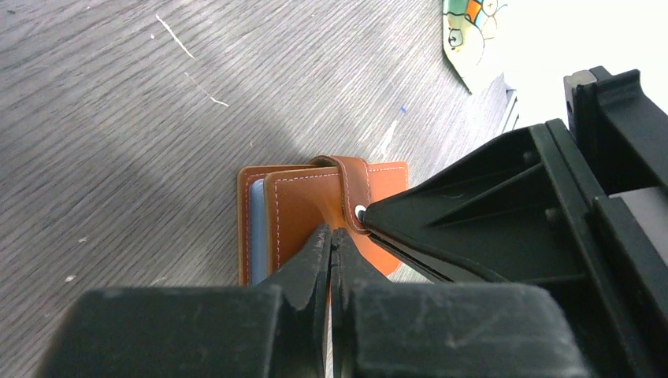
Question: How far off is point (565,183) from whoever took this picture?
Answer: ~9.5 centimeters.

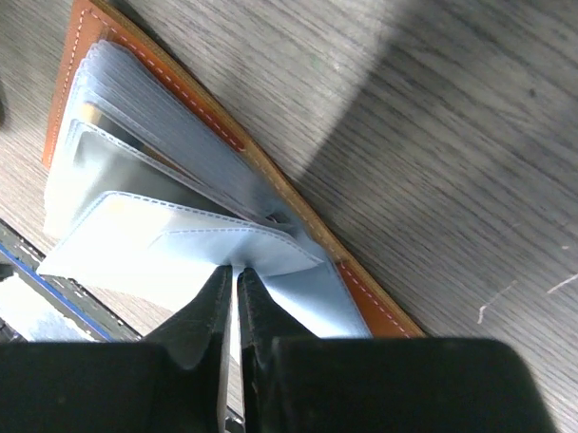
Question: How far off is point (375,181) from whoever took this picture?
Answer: ~10.1 centimeters.

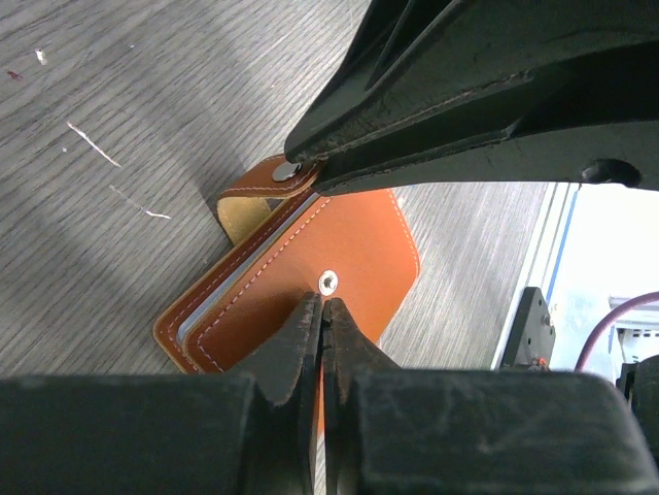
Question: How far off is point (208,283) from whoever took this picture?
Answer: ~14.0 centimeters.

